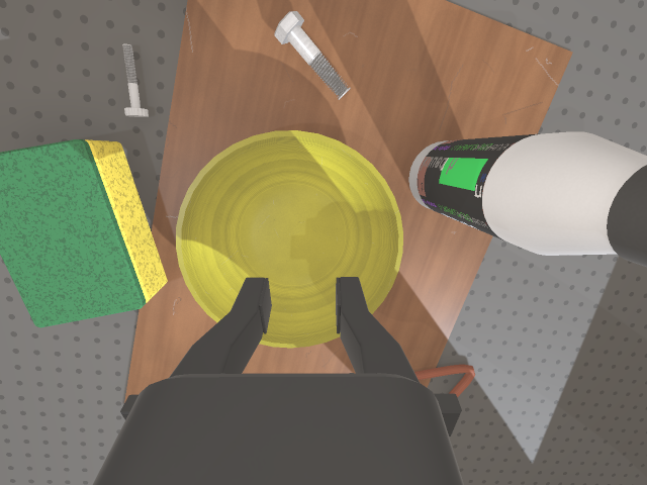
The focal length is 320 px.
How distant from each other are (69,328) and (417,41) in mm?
303

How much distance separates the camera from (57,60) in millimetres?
181

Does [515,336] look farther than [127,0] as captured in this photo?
Yes

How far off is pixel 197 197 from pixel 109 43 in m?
0.102

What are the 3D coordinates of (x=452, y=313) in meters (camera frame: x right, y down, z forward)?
(0.101, 0.056, 0.248)

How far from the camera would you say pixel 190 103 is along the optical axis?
0.192 metres

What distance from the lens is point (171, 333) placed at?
232mm

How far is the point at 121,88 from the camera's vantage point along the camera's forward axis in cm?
18.8

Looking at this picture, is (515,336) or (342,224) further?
(515,336)

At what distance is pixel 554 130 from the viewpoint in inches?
8.54

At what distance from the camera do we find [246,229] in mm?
212

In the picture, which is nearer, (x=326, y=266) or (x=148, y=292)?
(x=148, y=292)

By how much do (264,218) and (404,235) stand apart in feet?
0.327

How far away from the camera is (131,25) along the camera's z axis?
0.589ft

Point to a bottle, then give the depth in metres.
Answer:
[541,191], 0.105 metres

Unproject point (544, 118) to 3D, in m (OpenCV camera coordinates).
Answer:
(0.150, -0.084, 0.214)

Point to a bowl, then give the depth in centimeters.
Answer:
[289, 231], 21.5 centimeters

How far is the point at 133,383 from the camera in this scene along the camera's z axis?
0.241 metres

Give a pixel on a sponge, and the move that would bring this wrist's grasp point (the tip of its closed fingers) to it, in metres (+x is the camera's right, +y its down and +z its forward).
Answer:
[76, 231], offset (-0.122, -0.028, 0.023)

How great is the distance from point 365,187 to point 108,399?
25.2 centimetres

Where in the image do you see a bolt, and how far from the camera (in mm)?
(309, 52), 178 mm
